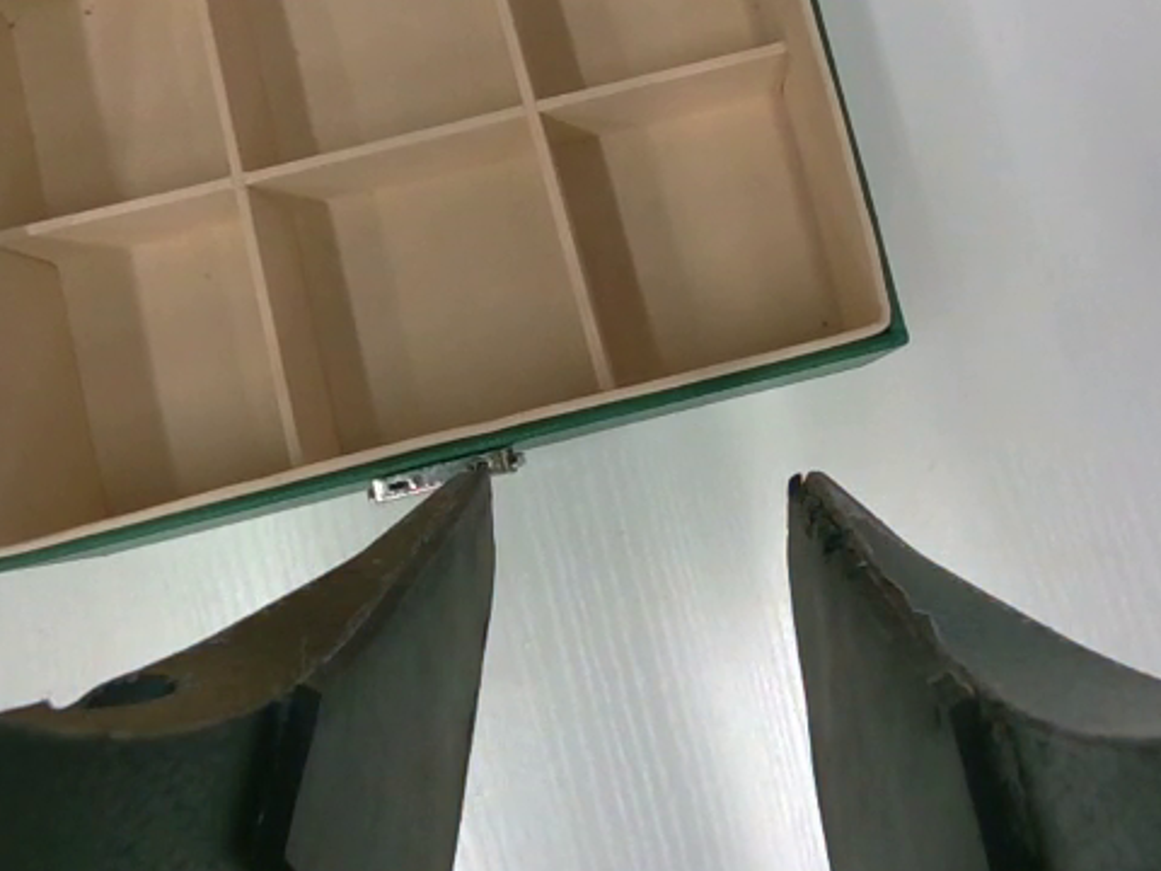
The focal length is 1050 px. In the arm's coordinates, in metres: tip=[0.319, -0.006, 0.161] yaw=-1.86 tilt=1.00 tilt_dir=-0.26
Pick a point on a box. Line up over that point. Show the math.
Box: pixel (385, 182)
Where the gripper would land: (663, 491)
Offset right in the picture ≈ -0.080 m
Offset up in the picture ≈ 0.088 m
Picture right, in the arm's axes = (cos(yaw), sin(yaw)) = (cos(-1.86), sin(-1.86)) = (-0.285, -0.958)
Picture up, in the arm's axes = (-sin(yaw), cos(yaw)) = (0.958, -0.285)
Move = offset right × picture right + offset up × picture up = -0.080 × (-0.285, -0.958) + 0.088 × (0.958, -0.285) = (0.107, 0.052) m
Target = tip + move = (0.319, -0.006) + (0.107, 0.052) = (0.426, 0.046) m
Length of the move = √(0.107² + 0.052²) = 0.119 m
Already lined up (within 0.02 m)? 0.119 ≥ 0.02, so no
